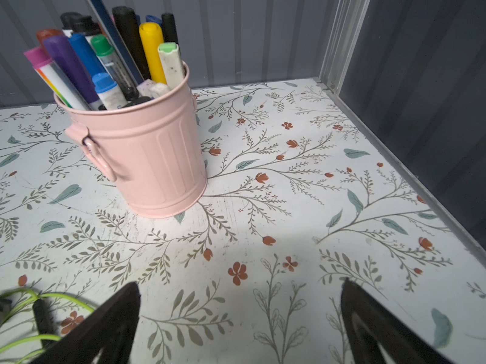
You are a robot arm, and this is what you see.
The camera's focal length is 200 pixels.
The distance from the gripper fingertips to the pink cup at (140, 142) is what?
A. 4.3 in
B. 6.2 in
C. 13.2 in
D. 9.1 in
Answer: A.
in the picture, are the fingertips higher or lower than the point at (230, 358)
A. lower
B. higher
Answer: B.
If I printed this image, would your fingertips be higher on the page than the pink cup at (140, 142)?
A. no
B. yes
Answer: A.
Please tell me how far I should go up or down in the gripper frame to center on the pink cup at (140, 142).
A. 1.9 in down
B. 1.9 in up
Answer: B.
